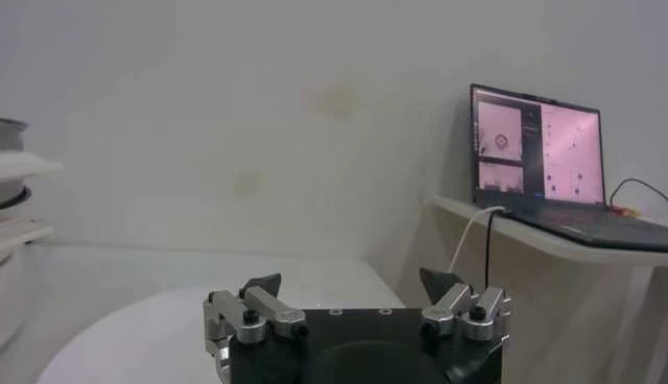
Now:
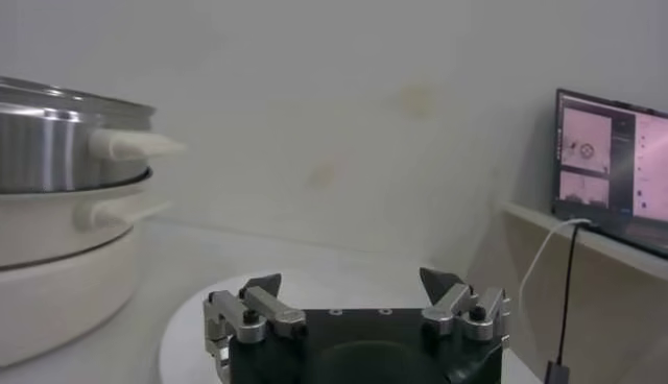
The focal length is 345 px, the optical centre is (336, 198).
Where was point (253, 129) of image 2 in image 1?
[167, 140]
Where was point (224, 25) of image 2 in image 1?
[124, 30]
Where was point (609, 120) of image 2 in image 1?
[518, 111]
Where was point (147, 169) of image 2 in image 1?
[24, 190]
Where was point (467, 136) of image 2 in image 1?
[390, 133]
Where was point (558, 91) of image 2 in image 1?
[472, 86]
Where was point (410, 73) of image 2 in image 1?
[329, 74]
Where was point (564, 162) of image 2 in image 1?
[481, 153]
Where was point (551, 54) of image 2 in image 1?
[463, 51]
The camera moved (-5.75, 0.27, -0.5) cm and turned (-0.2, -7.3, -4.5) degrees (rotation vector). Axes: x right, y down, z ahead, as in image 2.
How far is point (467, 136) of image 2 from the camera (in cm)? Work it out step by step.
In image 1: (390, 133)
Lens distortion: small
Without the rotation = (390, 133) rotated by (0.2, 7.3, 4.5) degrees = (441, 136)
Shift in x = 441 - 467 = -26 px
Pixels from centre = 441 - 336 = 105 px
Depth = (focal length * move right - pixels from centre * move ahead) / shift = (345 * (-5.75) - 105 * (-0.5)) / (-26) = (-1983.75 - (-52.5)) / (-26) = -1931.25 / (-26) = 74.3 cm
